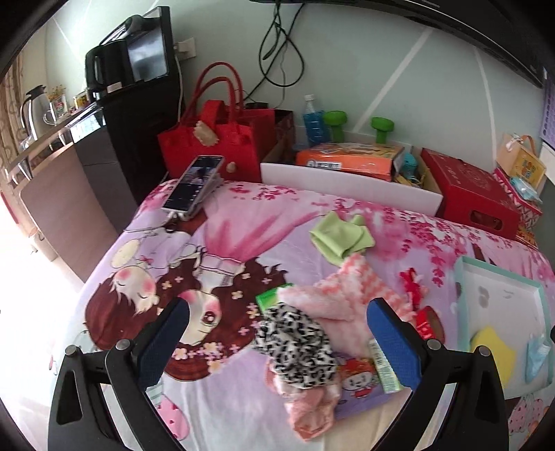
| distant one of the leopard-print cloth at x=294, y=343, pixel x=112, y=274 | pixel x=112, y=274 |
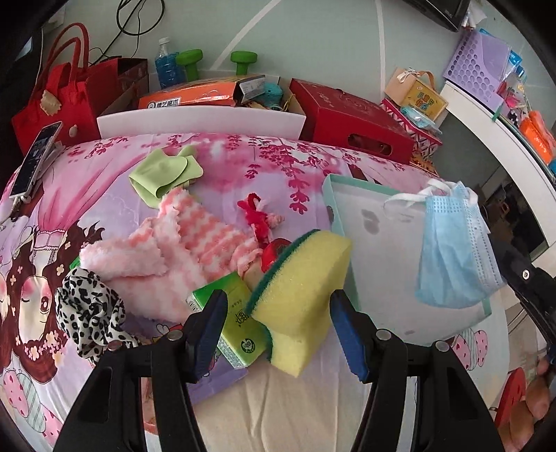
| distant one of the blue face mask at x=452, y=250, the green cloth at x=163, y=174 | the green cloth |
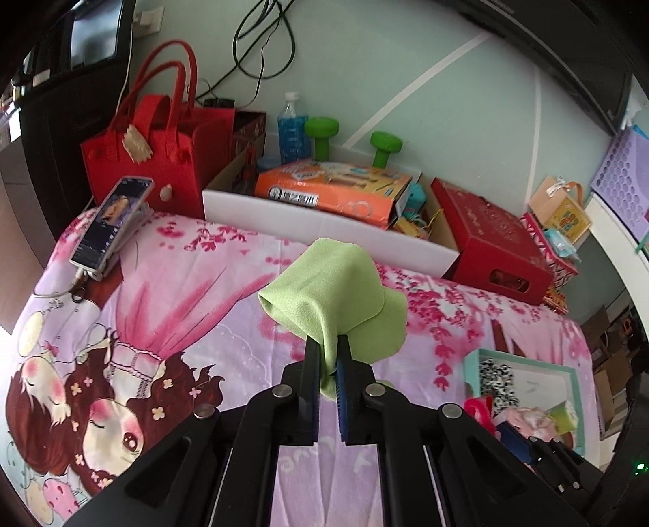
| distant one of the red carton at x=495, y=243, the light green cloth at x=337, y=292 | the red carton |
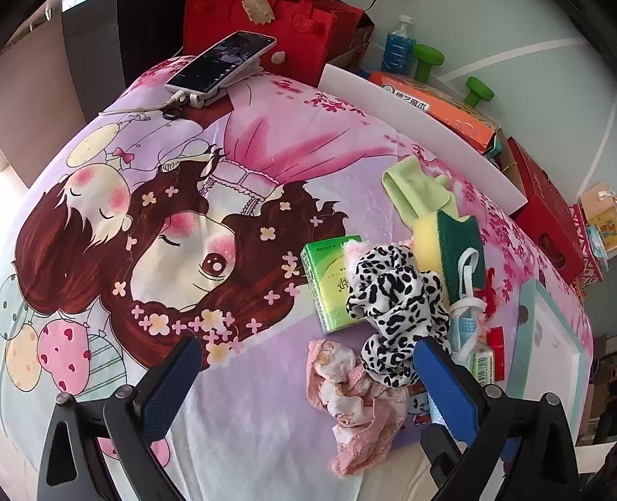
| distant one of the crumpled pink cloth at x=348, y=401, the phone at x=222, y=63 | the phone |
